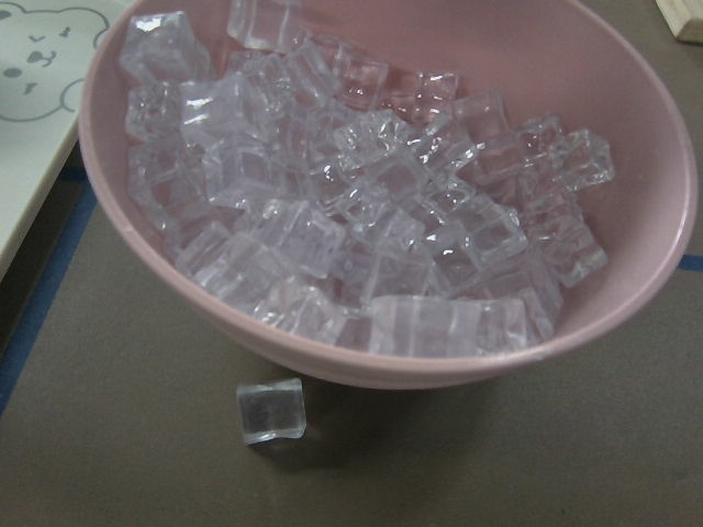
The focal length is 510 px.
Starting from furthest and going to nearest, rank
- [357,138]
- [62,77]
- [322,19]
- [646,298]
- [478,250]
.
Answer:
[62,77] → [322,19] → [357,138] → [478,250] → [646,298]

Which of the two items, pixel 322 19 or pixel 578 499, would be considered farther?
pixel 322 19

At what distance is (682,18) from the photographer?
377mm

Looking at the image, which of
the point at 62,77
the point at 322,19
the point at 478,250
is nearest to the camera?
the point at 478,250

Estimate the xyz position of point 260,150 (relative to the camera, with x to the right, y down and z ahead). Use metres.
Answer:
(-0.033, -0.042, 0.187)

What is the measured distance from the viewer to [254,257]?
0.511 feet

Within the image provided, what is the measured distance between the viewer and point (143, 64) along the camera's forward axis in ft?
0.573

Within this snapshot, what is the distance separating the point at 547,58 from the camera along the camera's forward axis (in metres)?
0.227

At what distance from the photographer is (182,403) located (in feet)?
0.674

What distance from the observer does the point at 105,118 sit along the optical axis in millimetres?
161

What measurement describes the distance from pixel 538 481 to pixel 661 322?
107mm

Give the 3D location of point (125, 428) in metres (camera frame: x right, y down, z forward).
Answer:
(-0.088, 0.063, 0.198)

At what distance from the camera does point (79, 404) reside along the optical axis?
201 mm

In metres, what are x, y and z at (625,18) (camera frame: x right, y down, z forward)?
(0.209, -0.190, 0.389)

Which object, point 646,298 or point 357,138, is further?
point 357,138

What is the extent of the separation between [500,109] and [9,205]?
23.0cm

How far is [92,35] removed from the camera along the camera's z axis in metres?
0.312

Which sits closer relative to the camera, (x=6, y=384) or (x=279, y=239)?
(x=279, y=239)

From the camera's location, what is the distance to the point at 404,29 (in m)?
0.242

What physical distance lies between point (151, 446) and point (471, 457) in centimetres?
12.6

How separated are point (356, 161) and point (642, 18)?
12.95 inches

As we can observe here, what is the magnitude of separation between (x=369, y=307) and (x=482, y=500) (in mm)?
100

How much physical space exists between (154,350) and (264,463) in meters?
0.067
